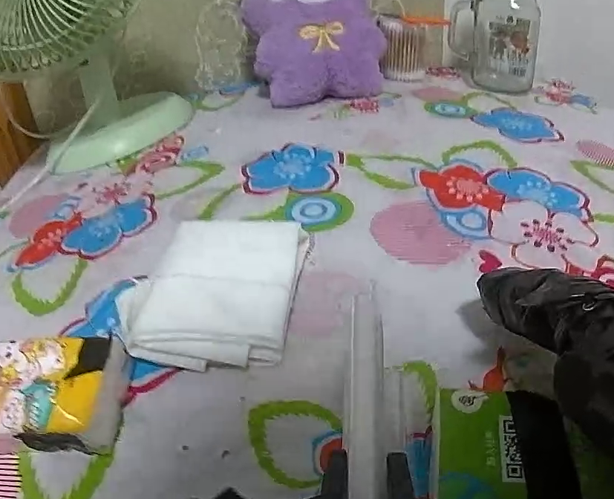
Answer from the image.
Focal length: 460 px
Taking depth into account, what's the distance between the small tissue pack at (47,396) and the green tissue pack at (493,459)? approx. 0.168 m
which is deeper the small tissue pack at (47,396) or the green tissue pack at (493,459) the small tissue pack
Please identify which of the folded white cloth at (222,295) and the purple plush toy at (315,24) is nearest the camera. the folded white cloth
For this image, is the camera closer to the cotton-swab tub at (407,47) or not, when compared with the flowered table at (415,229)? no
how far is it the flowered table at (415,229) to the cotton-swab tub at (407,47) approx. 0.335 m
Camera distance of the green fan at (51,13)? approx. 0.299 m
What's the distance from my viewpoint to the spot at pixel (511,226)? approx. 0.255 m
